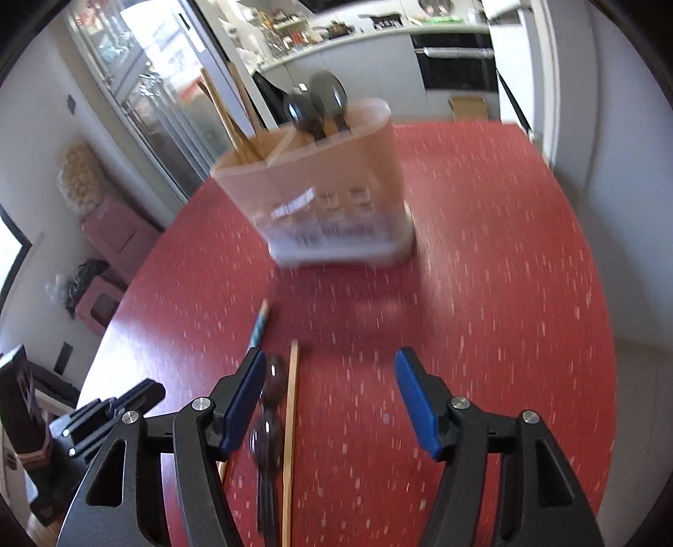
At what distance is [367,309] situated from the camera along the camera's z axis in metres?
0.22

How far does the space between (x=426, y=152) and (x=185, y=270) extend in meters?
0.42

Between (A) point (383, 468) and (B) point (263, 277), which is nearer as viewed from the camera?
(A) point (383, 468)

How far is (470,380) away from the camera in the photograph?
158mm

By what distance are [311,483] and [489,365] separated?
158 mm

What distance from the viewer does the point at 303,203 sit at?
7.96 inches

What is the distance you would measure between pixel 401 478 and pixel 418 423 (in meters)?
0.10

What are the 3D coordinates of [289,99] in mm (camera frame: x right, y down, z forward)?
(-38, -176, 195)

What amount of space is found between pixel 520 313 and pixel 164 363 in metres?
0.39

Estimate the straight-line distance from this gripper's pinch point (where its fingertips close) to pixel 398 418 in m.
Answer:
0.08

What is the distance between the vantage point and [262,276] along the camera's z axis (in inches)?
11.66

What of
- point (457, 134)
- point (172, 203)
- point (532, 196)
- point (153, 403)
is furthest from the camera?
point (172, 203)

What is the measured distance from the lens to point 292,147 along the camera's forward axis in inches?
7.80

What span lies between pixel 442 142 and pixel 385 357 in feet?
1.16

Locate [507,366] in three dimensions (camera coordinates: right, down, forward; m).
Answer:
(0.130, 0.058, 0.151)

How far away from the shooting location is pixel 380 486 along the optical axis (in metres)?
0.14

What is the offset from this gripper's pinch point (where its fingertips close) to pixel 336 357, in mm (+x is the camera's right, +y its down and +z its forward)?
(4, 21, 78)

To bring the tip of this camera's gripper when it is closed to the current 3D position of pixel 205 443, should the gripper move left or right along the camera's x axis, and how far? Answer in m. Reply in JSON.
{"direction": "left", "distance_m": 0.037}

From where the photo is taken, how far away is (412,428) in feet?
0.51

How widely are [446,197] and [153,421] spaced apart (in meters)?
0.32

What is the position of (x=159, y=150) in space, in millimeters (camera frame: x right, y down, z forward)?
(-746, -600, 830)

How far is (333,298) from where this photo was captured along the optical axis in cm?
24.3

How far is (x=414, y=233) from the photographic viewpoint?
0.25 m

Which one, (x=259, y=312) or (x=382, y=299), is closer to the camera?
(x=382, y=299)

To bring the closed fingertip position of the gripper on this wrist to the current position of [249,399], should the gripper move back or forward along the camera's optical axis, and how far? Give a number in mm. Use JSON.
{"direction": "back", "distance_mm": 40}

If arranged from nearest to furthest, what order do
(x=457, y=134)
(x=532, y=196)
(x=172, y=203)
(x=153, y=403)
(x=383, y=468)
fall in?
(x=383, y=468)
(x=153, y=403)
(x=532, y=196)
(x=457, y=134)
(x=172, y=203)
